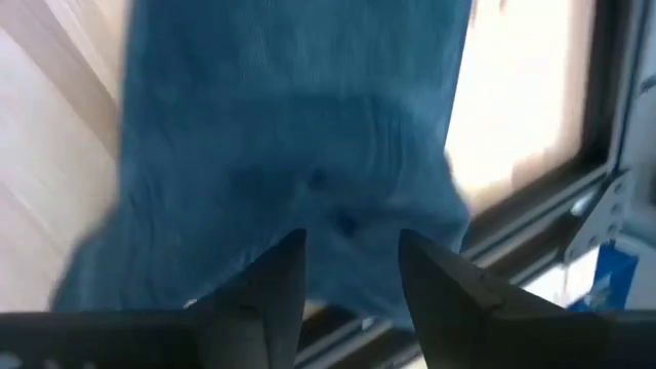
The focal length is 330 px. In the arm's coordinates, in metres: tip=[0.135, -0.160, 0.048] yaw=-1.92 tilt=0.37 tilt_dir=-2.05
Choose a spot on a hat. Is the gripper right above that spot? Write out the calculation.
Hat: at (297, 154)
Where the gripper would land: (306, 180)
Error right in the picture ~ -0.003 m
Error up in the picture ~ 0.014 m
Picture right, in the arm's axes = (cos(yaw), sin(yaw)) = (cos(-1.92), sin(-1.92)) = (-0.342, -0.940)
Picture up, in the arm's axes = (-sin(yaw), cos(yaw)) = (0.940, -0.342)
Move = error right * picture right + error up * picture up = -0.003 * (-0.342, -0.940) + 0.014 * (0.940, -0.342) = (0.014, -0.002) m
Target = tip + move = (0.135, -0.160) + (0.014, -0.002) = (0.149, -0.162) m
Length of the move = sqrt(0.014**2 + (-0.002)**2) = 0.014 m
Lined up (within 0.02 m)? 0.014 < 0.02, so yes
